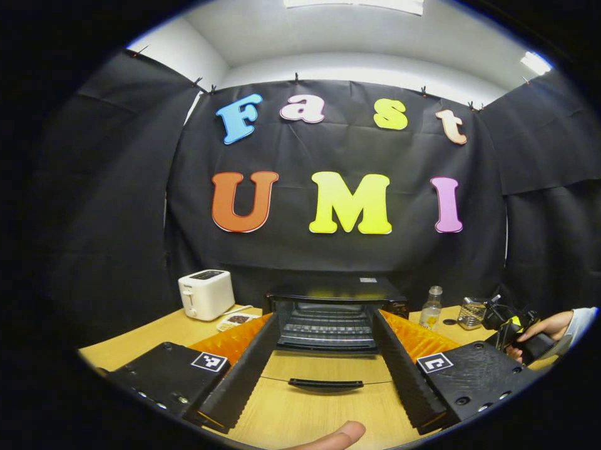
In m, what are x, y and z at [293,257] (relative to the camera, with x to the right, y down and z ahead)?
(-0.029, 0.143, 0.759)

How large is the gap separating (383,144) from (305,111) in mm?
418

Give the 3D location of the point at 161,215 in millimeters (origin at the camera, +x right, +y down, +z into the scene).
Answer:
(-635, -53, 747)

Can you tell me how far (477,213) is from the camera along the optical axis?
2.177 feet

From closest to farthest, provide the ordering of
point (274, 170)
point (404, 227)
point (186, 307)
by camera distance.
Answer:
point (186, 307), point (404, 227), point (274, 170)

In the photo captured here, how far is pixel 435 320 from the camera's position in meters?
0.379

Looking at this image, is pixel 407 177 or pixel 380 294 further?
pixel 407 177

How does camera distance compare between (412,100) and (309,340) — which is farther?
(412,100)

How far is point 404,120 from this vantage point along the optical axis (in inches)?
31.03

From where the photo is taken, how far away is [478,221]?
66.0 cm

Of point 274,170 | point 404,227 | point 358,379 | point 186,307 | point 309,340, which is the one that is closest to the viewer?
point 358,379

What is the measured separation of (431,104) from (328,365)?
1.394 meters

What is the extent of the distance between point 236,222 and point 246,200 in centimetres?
11.4

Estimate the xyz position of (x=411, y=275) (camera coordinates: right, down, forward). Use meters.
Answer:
(0.442, 0.233, 0.692)

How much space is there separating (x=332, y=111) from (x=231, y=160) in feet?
1.788

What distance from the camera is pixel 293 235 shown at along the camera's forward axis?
2.532 ft

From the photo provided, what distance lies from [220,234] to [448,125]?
50.35 inches

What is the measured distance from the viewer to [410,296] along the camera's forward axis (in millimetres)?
685

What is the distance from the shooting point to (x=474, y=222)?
664 millimetres

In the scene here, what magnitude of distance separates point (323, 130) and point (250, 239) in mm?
629

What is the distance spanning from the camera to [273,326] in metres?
0.127

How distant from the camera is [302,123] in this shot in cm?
82.9

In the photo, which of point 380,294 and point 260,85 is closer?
point 380,294
